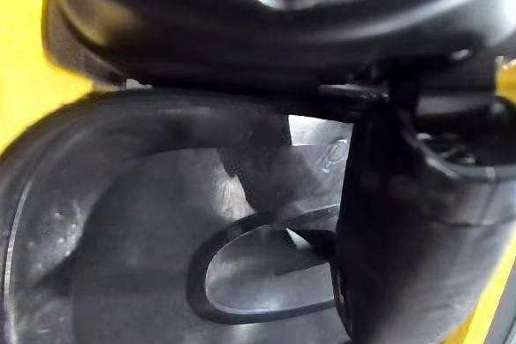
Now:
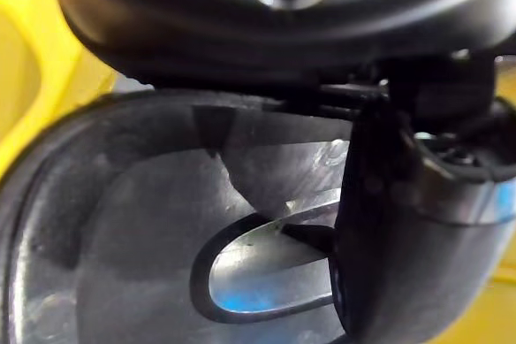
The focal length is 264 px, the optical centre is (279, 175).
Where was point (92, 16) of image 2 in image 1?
on the gripper
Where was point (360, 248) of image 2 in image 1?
on the gripper
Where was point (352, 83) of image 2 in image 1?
on the gripper
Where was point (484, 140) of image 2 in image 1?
on the gripper
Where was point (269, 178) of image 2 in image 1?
moved
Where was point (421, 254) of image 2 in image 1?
on the gripper
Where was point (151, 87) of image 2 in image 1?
on the gripper
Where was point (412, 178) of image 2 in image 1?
on the gripper
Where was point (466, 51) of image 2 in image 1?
on the gripper
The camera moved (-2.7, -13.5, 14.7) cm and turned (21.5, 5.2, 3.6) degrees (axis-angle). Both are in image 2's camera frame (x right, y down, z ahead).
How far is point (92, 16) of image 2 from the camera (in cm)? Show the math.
Match in image 1: it moves with the camera, so can't triangulate
Depth by eye ~ 4.4 cm
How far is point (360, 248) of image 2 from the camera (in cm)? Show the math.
Match in image 1: it moves with the camera, so can't triangulate
Depth by eye ~ 6.1 cm
